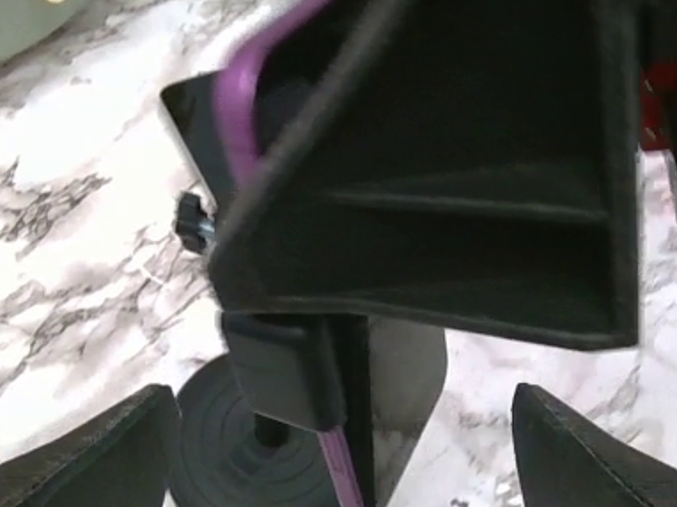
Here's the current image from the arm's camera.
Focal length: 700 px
The point at (x=626, y=82) has a depth from the camera of 0.081 m.
In camera coordinates, the point at (x=502, y=233) has a depth of 0.113 m.
Seen from the camera, of the point at (x=160, y=34) and the point at (x=171, y=399) the further one is the point at (x=160, y=34).
The photo places the point at (x=208, y=27) at a depth of 0.515 m.
The point at (x=195, y=438) sits 0.345 m from the camera.
From the viewpoint of this photo, the point at (x=412, y=341) is 0.200 m away.
